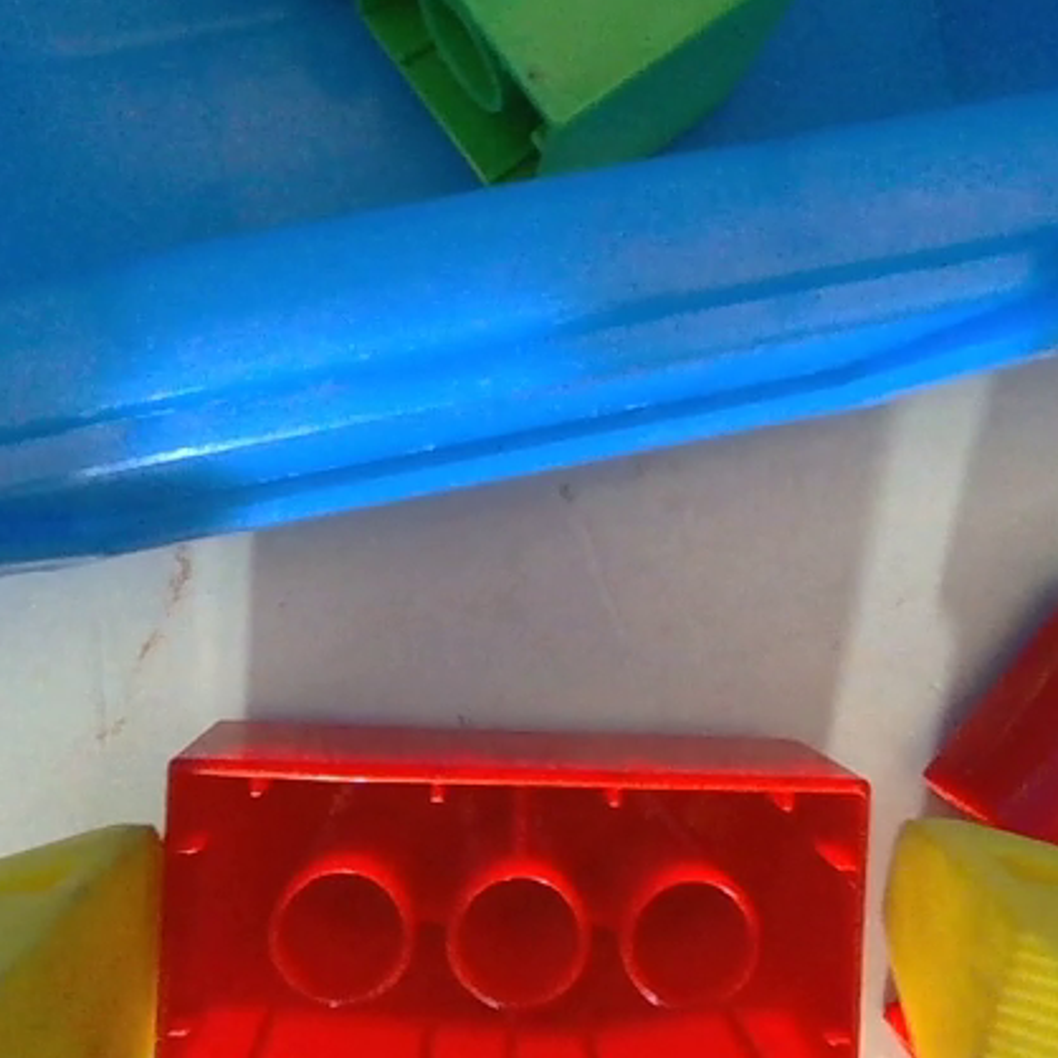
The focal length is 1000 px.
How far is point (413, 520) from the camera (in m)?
0.110
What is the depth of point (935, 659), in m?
0.114
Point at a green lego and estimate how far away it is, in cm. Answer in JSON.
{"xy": [565, 31], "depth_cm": 7.7}
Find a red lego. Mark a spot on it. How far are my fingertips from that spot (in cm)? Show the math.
Where the fingertips would meet: at (529, 875), depth ≈ 9.4 cm
Red lego: at (436, 922), depth ≈ 8.7 cm
Ahead = object depth − fingertip depth = 8.7 − 9.4 = -0.7 cm
Right of the fingertips ≈ -0.8 cm
Down from the fingertips ≈ 0.2 cm
Distance = √(ahead² + right² + down²) = √((-0.7)² + (-0.8)² + 0.2²) = 1.1 cm
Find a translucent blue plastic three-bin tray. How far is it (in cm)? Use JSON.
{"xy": [942, 188], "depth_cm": 6.0}
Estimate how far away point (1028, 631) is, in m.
0.115
